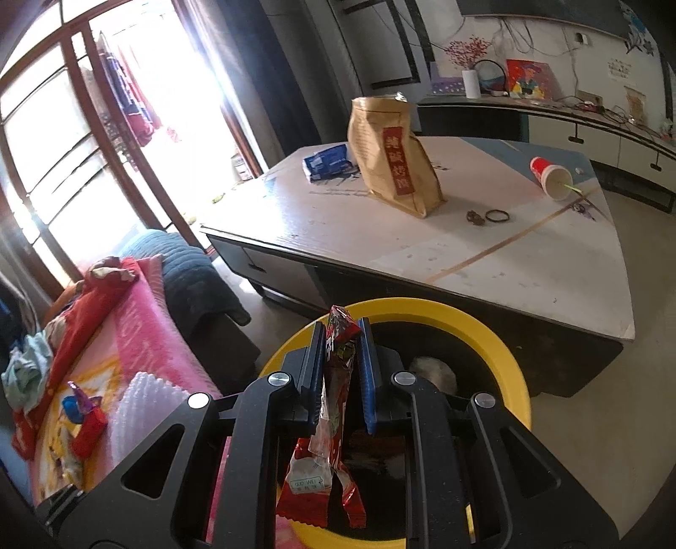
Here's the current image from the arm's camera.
- the low table at (465, 254) distance from the brown paper bag at (393, 156): 0.22 meters
- dist the red snack wrapper at (334, 422) to the blue packet at (328, 163): 0.84 meters
- proximity winner the yellow trash bin at (513, 363) vs the blue packet at (328, 163): The yellow trash bin
- the tipped red cup at (549, 178) z-depth: 0.39 meters
- true distance the surface at (312, 458) to the yellow trash bin at (513, 363): 0.19 meters
- closer: the brown paper bag at (393, 156) or the red snack wrapper at (334, 422): The red snack wrapper
- closest to lens, the low table at (465, 254) or the surface at (509, 107): The low table at (465, 254)
